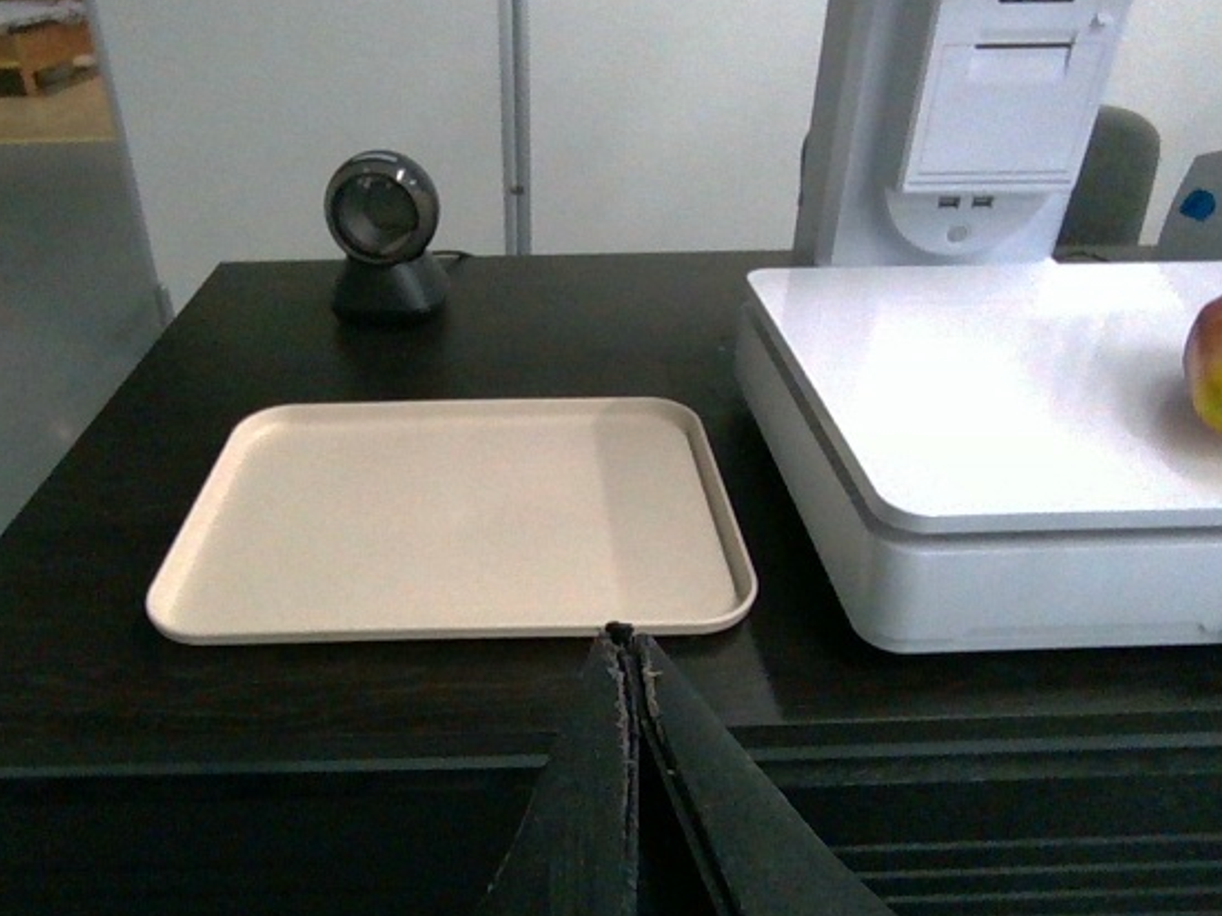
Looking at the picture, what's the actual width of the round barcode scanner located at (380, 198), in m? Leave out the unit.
0.08

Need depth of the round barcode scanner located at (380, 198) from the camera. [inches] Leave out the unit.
28

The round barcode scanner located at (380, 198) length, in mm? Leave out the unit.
134

